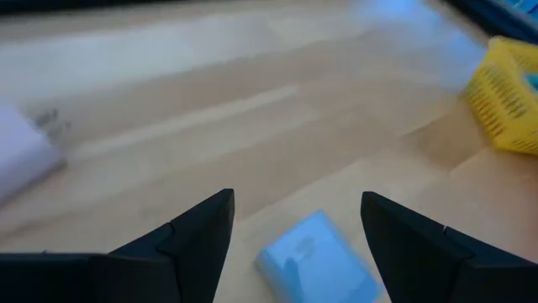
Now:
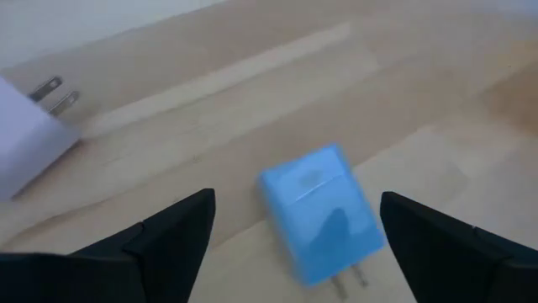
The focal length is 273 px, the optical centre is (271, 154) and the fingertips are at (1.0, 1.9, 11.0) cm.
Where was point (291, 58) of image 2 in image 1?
[248, 108]
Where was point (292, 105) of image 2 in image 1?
[248, 141]
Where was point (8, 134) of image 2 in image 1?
[9, 146]
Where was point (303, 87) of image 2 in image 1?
[258, 129]
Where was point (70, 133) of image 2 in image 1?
[58, 152]
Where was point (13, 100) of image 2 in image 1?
[14, 122]
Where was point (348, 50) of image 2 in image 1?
[295, 103]
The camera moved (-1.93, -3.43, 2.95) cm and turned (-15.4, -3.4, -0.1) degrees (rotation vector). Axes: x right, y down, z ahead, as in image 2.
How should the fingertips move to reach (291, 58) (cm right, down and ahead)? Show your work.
Same point in image 1: (248, 108)
Lens distortion: small
With the camera's turn undone = (248, 108) rotated by (15.4, 3.4, 0.1) degrees = (263, 27)
Shift in y = 27 − 58 = -31 px
Pixels from centre = 27 − 154 = -127 px
Depth = (focal length × move down − pixels from centre × move ahead) ÷ shift = (273 × (-3.43) − (-127) × 2.95) ÷ (-31) = (-936.39 − (-374.65)) ÷ (-31) = -561.74 ÷ (-31) = 18.1 cm
Right of the camera = (x − centre x) × depth ÷ focal length = (291 − 271) × 18.1 ÷ 273 = 1.3 cm
Down from the camera = (y − centre y) × depth ÷ focal length = (58 − 154) × 18.1 ÷ 273 = -6.4 cm
Offset = (right, down, depth) − fingertips = (1.3, -6.4, 18.1) − (1.0, 1.9, 11.0) = (0.3, -8.3, 7.1) cm
Would the fingertips close on that exact spot? no
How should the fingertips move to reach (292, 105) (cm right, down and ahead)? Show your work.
Same point in image 1: (248, 141)
Lens distortion: small
With the camera's turn undone = (248, 141) rotated by (15.4, 3.4, 0.1) degrees = (264, 65)
Shift in y = 65 − 105 = -40 px
Pixels from centre = 65 − 154 = -89 px
Depth = (focal length × move down − pixels from centre × move ahead) ÷ shift = (273 × (-3.43) − (-89) × 2.95) ÷ (-40) = (-936.39 − (-262.55)) ÷ (-40) = -673.84 ÷ (-40) = 16.8 cm
Right of the camera = (x − centre x) × depth ÷ focal length = (292 − 271) × 16.8 ÷ 273 = 1.3 cm
Down from the camera = (y − centre y) × depth ÷ focal length = (105 − 154) × 16.8 ÷ 273 = -3.0 cm
Offset = (right, down, depth) − fingertips = (1.3, -3.0, 16.8) − (1.0, 1.9, 11.0) = (0.3, -4.9, 5.8) cm
Would the fingertips close on that exact spot? no
